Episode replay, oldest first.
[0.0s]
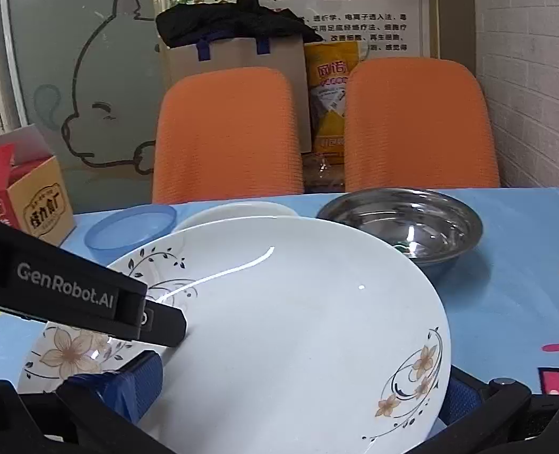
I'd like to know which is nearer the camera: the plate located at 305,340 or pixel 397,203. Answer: The plate located at 305,340.
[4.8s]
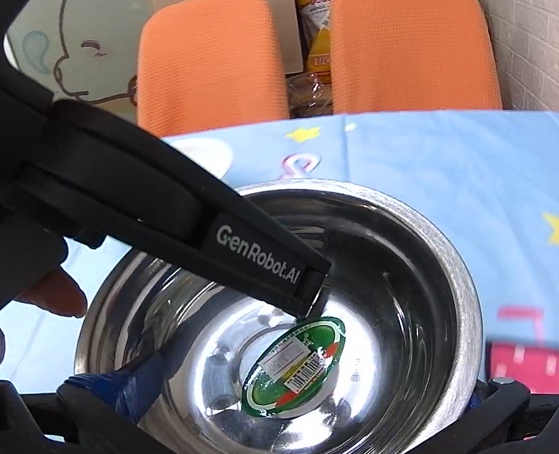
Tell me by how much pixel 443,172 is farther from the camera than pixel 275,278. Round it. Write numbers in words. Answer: Twenty-two centimetres.
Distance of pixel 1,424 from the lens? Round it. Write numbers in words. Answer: Seven centimetres.
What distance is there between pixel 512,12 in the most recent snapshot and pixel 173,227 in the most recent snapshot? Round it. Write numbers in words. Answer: One hundred thirteen centimetres.
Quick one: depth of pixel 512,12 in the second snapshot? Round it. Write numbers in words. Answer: Eighty-one centimetres.
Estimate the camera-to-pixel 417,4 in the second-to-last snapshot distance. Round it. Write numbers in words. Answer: One hundred thirteen centimetres.
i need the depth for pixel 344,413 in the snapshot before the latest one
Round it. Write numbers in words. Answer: Twelve centimetres.
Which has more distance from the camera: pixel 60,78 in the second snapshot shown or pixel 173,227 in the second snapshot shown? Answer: Pixel 60,78 in the second snapshot shown.
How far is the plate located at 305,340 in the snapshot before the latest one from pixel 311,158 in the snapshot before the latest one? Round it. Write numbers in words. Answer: One hundred five centimetres.
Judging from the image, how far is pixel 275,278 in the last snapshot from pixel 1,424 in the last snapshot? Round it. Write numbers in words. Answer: Eight centimetres.
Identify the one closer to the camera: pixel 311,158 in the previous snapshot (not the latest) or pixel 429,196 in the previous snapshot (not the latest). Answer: Pixel 429,196 in the previous snapshot (not the latest).
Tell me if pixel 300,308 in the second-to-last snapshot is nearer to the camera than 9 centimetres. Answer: No.
